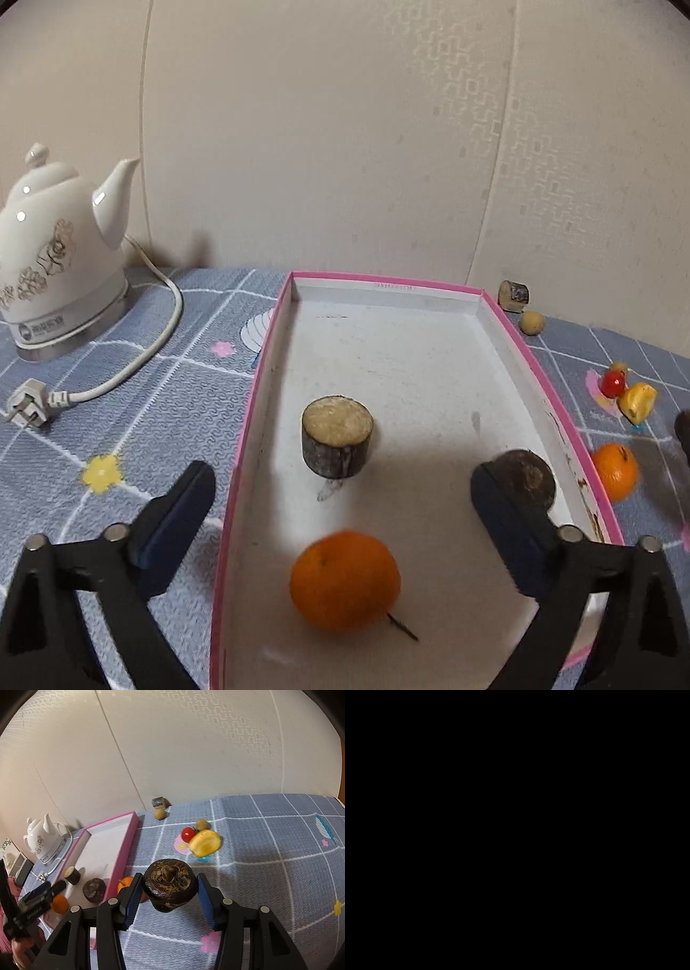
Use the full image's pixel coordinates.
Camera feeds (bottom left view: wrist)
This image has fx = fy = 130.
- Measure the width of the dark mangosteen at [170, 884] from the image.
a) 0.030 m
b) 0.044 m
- b) 0.044 m
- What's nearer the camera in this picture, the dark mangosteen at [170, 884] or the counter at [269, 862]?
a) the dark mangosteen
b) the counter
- a) the dark mangosteen
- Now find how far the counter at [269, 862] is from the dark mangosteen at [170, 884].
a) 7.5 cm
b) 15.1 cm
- b) 15.1 cm
